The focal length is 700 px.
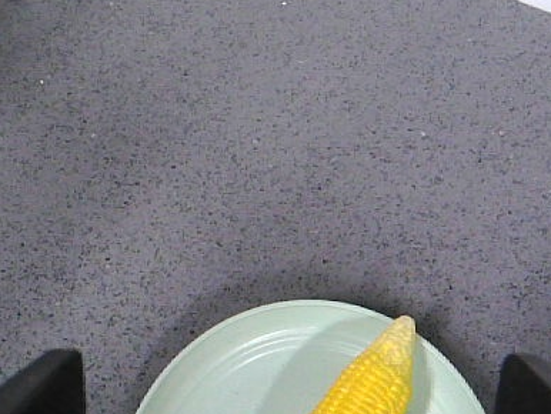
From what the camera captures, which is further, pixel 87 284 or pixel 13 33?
pixel 13 33

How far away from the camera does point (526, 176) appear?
1.488 feet

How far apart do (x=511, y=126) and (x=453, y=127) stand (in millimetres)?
38

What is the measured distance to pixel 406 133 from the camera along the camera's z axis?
47.9cm

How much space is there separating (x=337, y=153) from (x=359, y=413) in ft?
0.634

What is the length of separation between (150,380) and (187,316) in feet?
0.142

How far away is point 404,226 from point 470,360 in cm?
9.3

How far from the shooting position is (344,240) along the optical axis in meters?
0.444

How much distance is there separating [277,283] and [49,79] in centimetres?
24.2

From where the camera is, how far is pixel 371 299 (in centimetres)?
42.3

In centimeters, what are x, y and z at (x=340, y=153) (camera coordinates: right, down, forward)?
(4.4, -3.6, 47.7)

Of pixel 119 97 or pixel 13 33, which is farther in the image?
pixel 13 33

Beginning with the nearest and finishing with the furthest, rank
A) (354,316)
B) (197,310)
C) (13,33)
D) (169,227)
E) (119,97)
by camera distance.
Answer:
(354,316), (197,310), (169,227), (119,97), (13,33)

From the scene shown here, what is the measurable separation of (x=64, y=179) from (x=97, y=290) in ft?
0.295

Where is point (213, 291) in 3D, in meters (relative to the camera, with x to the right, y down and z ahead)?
(-0.038, 0.053, 0.436)

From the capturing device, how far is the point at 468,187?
454 mm

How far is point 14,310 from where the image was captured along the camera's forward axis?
0.445 meters

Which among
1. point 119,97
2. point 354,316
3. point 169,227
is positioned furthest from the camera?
point 119,97

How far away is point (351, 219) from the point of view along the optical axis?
45.1cm

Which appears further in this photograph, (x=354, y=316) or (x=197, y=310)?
(x=197, y=310)

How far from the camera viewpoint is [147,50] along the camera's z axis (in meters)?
0.539

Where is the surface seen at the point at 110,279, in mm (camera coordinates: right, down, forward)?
(-103, 46, 448)

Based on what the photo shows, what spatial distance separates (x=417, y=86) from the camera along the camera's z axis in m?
0.497
